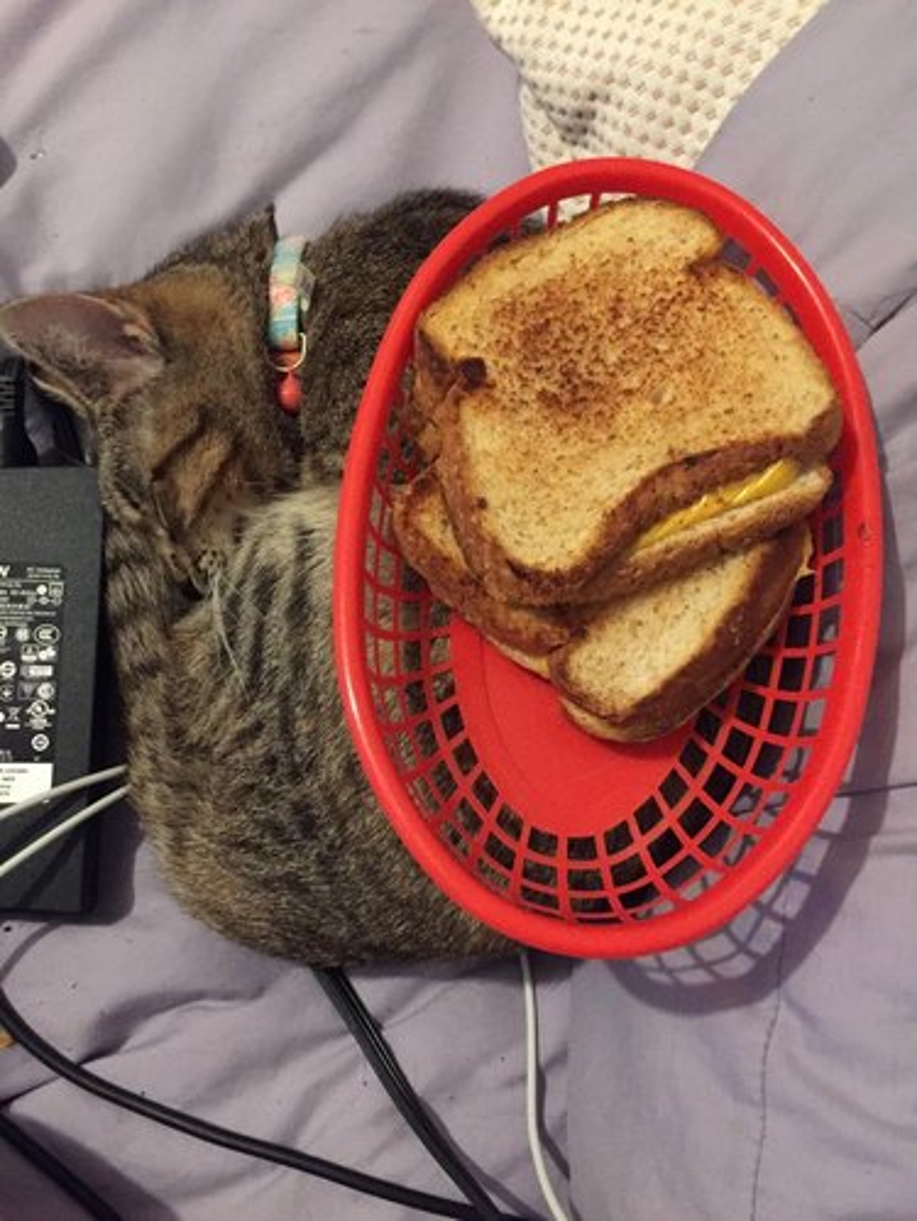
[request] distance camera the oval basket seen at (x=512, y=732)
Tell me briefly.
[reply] Roughly 54.4 centimetres from the viewpoint.
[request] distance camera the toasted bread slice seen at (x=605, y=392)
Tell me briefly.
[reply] Roughly 50.0 centimetres from the viewpoint.
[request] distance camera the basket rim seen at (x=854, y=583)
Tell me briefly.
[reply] Roughly 49.8 centimetres from the viewpoint.
